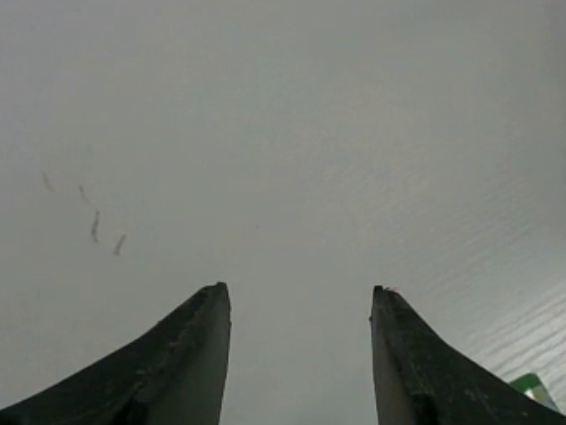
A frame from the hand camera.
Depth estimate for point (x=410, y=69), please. 335 millimeters.
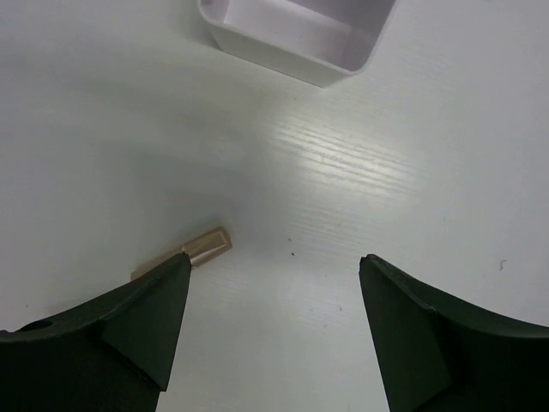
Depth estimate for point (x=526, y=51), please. 256 millimeters.
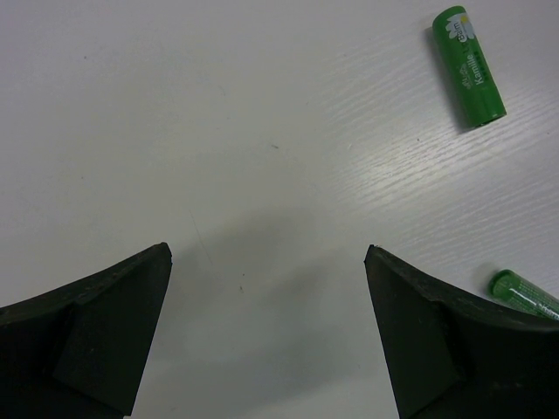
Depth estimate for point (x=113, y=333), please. 101 millimeters.
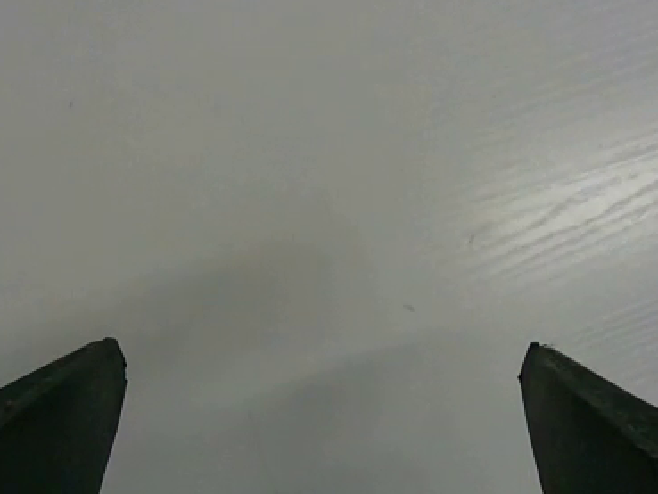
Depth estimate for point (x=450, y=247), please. 248 millimeters.
